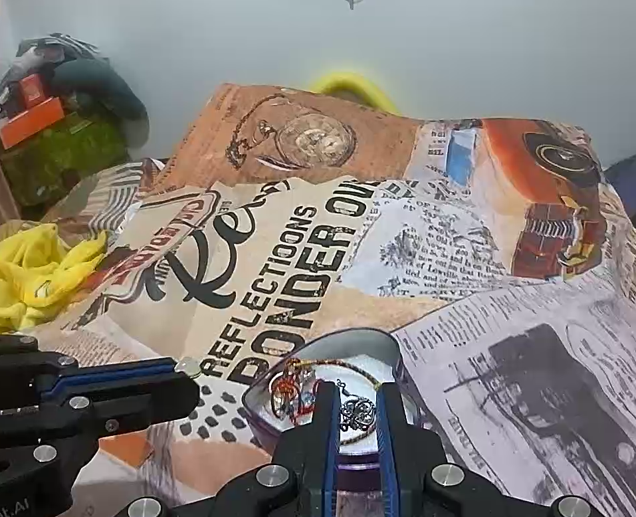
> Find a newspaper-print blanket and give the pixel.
530,282
